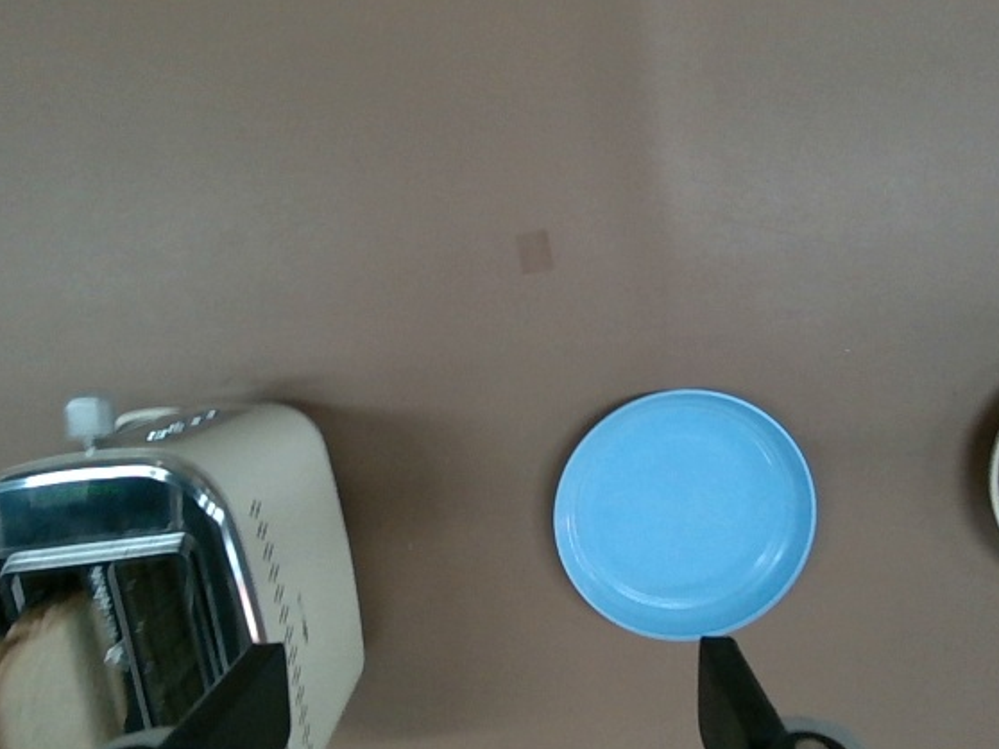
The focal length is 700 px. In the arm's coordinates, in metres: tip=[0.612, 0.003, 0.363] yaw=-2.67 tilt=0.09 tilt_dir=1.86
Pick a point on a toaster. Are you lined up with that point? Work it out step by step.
Toaster: at (197, 524)
Spot straight below the gripper: (537, 388)
Gap right in the picture ≈ -0.174 m
Gap up in the picture ≈ -0.037 m
Picture right, in the arm's axes = (cos(yaw), sin(yaw)) = (cos(-2.67), sin(-2.67)) = (-0.891, -0.454)
Picture up, in the arm's axes = (-sin(yaw), cos(yaw)) = (0.454, -0.891)
Move = gap right · picture right + gap up · picture up = -0.174 · (-0.891, -0.454) + (-0.037) · (0.454, -0.891) = (0.138, 0.112) m
Goal = tip + move = (0.612, 0.003) + (0.138, 0.112) = (0.750, 0.115) m
Distance to move = √(0.138² + 0.112²) = 0.178 m
Lined up (within 0.02 m)? 0.178 ≥ 0.02, so no
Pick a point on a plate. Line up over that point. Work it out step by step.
Plate: at (686, 497)
Spot straight below the gripper: (537, 388)
Gap right in the picture ≈ 0.114 m
Gap up in the picture ≈ -0.087 m
Picture right, in the arm's axes = (cos(yaw), sin(yaw)) = (cos(-2.67), sin(-2.67)) = (-0.891, -0.454)
Picture up, in the arm's axes = (-sin(yaw), cos(yaw)) = (0.454, -0.891)
Move = gap right · picture right + gap up · picture up = 0.114 · (-0.891, -0.454) + (-0.087) · (0.454, -0.891) = (-0.141, 0.026) m
Goal = tip + move = (0.612, 0.003) + (-0.141, 0.026) = (0.471, 0.029) m
Distance to move = √((-0.141)² + 0.026²) = 0.143 m
Lined up before the move (within 0.02 m)? 0.143 ≥ 0.02, so no
